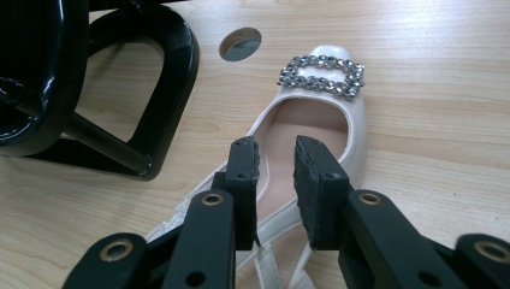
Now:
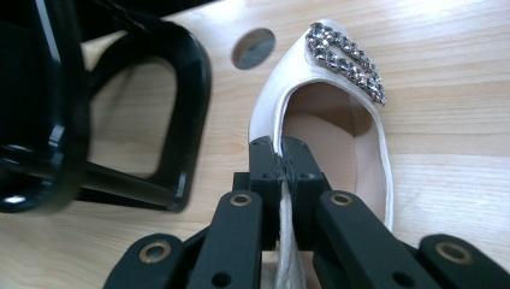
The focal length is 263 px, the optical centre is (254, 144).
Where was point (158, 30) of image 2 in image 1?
[151, 12]
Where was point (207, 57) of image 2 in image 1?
[197, 45]
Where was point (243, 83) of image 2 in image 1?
[227, 73]
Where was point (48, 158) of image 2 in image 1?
[39, 96]
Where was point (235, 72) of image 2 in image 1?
[220, 62]
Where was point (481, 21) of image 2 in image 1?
[426, 52]
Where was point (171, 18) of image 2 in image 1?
[167, 4]
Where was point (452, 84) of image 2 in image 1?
[398, 97]
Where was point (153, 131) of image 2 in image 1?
[133, 105]
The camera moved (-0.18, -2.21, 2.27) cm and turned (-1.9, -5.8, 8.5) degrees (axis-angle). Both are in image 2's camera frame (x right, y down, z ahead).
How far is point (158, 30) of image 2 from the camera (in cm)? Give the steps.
Same point in image 1: (151, 12)
Lens distortion: small
With the camera's turn undone = (151, 12) rotated by (1.9, 5.8, -8.5) degrees = (161, 21)
Shift in y = 21 - 30 = -9 px, too small to triangulate
Estimated depth: about 33.4 cm
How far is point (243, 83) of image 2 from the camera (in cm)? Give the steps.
Same point in image 1: (227, 73)
Lens distortion: small
With the camera's turn undone = (227, 73) rotated by (1.9, 5.8, -8.5) degrees = (243, 67)
Shift in y = 67 - 83 = -16 px
Pixels from centre = 67 - 144 = -77 px
Depth = (focal length * move down - pixels from centre * move ahead) / shift = (263 * (-2.21) - (-77) * 2.27) / (-16) = (-581.23 - (-174.79)) / (-16) = -406.44 / (-16) = 25.4 cm
